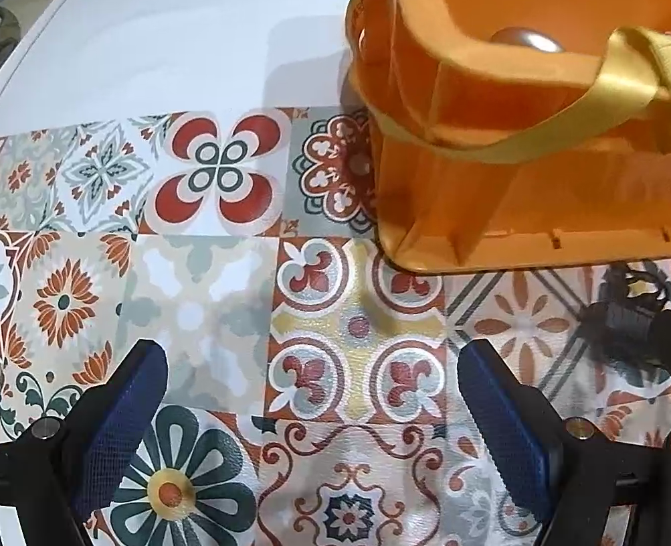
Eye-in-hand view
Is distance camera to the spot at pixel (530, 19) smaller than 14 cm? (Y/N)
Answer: N.
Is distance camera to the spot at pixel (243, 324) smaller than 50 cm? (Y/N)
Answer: Y.
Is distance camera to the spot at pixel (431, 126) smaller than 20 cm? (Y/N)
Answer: Y.
